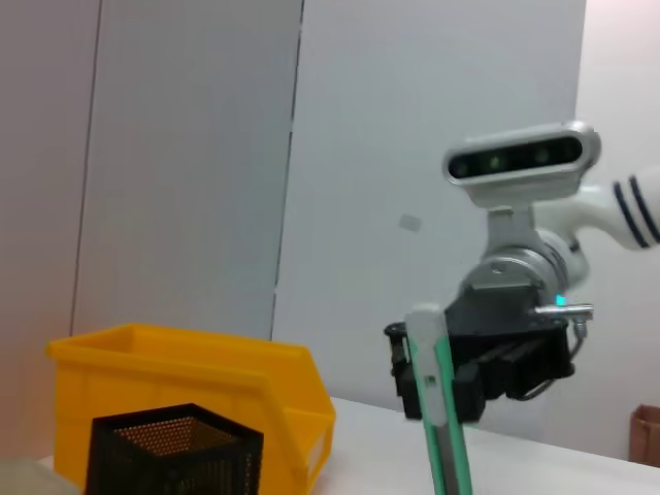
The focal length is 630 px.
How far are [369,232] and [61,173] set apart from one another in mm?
451

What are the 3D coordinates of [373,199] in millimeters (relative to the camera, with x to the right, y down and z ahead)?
(72, -73, 894)

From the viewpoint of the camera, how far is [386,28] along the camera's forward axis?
0.895m

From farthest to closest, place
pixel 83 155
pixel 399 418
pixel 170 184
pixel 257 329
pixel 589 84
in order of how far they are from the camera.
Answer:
pixel 589 84
pixel 257 329
pixel 399 418
pixel 170 184
pixel 83 155

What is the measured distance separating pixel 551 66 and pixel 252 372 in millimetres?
598

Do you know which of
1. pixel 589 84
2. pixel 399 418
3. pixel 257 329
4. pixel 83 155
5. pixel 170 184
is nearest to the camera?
pixel 83 155

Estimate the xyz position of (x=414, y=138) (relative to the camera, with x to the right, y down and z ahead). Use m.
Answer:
(0.127, -0.156, 0.877)

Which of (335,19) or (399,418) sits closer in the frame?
(399,418)

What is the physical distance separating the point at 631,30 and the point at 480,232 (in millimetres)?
1872

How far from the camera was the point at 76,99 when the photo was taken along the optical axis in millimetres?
567

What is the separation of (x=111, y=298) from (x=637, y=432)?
2158 millimetres

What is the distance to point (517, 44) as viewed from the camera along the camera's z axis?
83.6 centimetres

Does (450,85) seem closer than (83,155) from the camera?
No

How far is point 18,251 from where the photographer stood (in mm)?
525

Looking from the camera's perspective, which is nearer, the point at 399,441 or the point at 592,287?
the point at 399,441

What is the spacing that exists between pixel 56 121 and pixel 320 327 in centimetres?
48.7

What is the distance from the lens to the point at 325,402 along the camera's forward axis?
0.585m

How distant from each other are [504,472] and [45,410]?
452 millimetres

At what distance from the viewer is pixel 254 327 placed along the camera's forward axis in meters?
0.894

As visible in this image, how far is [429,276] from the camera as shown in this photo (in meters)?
0.865

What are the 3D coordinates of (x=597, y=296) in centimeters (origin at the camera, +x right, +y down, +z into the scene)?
(101.4, 17.0, 234.1)

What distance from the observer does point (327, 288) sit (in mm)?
915

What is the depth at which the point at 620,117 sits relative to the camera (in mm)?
2302
